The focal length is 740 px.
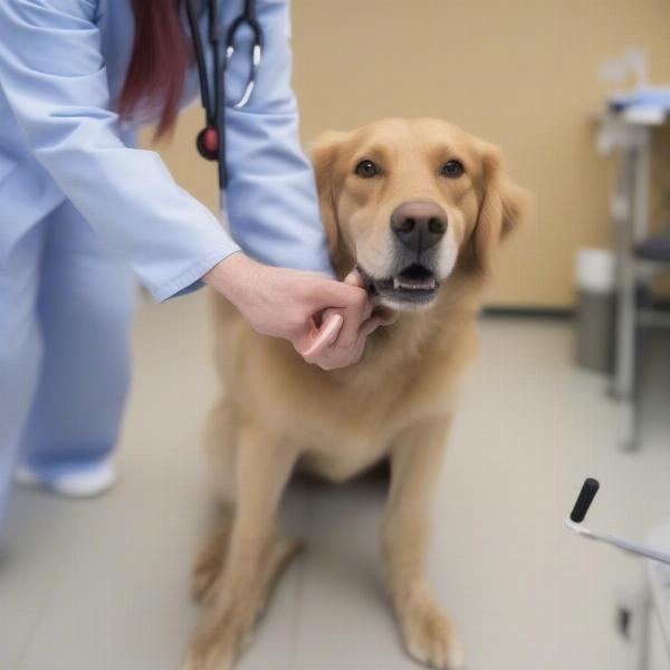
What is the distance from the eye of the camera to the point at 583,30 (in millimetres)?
2164

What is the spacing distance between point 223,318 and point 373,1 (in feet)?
3.48

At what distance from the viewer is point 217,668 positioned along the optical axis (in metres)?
1.08

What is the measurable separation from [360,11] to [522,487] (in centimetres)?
123

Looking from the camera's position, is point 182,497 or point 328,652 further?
point 182,497

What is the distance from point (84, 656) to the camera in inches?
44.1

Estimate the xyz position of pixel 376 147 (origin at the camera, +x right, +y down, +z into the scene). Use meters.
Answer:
(0.06, -0.25, 1.00)

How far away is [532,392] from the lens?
2.05 m

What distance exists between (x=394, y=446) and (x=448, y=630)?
0.29 m

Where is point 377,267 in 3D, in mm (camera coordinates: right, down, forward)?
(54, -84, 927)

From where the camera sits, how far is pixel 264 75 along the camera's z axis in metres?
1.03

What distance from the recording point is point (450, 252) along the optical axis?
932mm

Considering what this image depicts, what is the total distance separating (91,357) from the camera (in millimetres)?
1396

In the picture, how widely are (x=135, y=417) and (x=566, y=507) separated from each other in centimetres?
104

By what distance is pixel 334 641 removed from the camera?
1.16 meters

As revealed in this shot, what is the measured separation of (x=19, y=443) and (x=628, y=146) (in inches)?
69.5

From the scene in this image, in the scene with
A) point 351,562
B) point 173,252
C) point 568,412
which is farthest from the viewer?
point 568,412

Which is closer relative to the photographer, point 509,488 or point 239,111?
point 239,111

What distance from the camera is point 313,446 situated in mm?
1125

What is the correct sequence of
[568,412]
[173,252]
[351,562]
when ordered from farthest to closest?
1. [568,412]
2. [351,562]
3. [173,252]

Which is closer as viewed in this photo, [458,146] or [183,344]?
[458,146]

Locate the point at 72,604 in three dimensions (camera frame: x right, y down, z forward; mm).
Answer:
(-433, 444, 1224)

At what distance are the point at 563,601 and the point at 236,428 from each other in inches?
24.5
